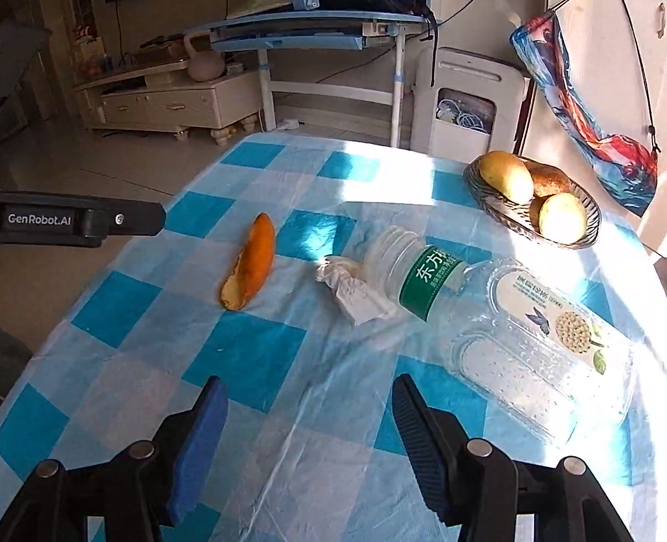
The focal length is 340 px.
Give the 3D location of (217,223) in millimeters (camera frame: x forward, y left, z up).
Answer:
(268, 95, 40)

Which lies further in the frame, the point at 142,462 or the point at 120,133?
the point at 120,133

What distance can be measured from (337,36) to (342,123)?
0.70 meters

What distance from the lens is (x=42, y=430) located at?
0.429 ft

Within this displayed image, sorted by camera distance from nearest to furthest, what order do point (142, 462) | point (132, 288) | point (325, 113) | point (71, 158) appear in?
point (142, 462), point (132, 288), point (325, 113), point (71, 158)

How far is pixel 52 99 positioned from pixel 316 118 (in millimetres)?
3722

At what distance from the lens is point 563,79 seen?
67.4cm

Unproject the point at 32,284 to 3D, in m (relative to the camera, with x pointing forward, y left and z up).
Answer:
(0.810, 1.003, -0.021)

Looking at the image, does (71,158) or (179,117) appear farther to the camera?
(71,158)

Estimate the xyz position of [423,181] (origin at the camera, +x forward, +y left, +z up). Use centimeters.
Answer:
(31.3, -8.7, 8.7)

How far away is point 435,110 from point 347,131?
527mm

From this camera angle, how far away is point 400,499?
126 millimetres

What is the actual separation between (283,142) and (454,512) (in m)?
0.38

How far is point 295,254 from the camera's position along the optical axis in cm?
24.0

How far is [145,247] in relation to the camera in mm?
247

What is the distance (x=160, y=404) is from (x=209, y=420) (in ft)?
0.31

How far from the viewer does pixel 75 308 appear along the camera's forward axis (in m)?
0.20

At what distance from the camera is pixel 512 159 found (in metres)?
0.29

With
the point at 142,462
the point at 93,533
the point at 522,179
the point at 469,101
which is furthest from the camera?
the point at 469,101

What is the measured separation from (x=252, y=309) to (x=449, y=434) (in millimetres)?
151

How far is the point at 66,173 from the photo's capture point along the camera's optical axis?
4.736ft

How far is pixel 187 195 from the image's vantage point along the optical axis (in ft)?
0.98

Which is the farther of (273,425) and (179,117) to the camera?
(179,117)
